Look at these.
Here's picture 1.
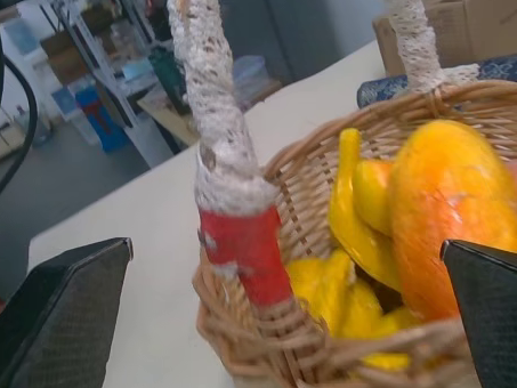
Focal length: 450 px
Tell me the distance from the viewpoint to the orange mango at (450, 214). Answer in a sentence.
Seen from the camera, the orange mango at (450, 214) lies at a depth of 0.176 m.
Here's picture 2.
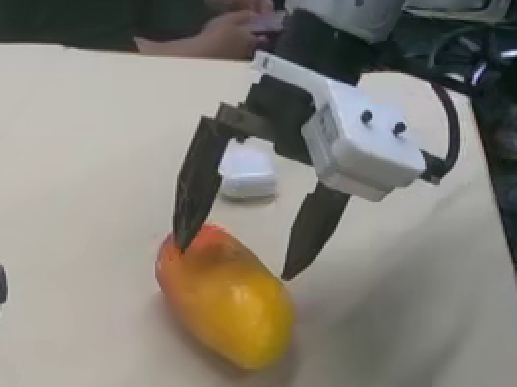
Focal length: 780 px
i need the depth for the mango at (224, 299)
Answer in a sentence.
The distance between the camera and the mango at (224, 299) comes out to 0.403 m.
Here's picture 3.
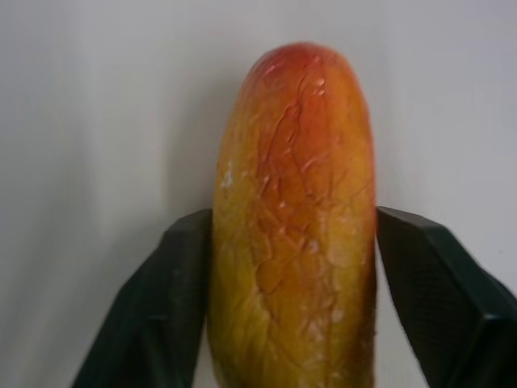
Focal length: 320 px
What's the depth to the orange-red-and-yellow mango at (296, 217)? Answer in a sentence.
The orange-red-and-yellow mango at (296, 217) has a depth from the camera of 0.069 m.
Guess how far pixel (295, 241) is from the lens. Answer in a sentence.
Along the camera's viewing axis, pixel (295, 241) is 0.068 m out.
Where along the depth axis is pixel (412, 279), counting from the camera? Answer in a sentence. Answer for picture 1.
From the lens, pixel (412, 279) is about 0.185 m away.
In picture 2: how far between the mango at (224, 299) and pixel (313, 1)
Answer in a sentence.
The straight-line distance between the mango at (224, 299) and pixel (313, 1) is 0.157 m.
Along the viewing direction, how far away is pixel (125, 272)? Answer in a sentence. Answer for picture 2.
Pixel (125, 272) has a depth from the camera of 0.472 m.
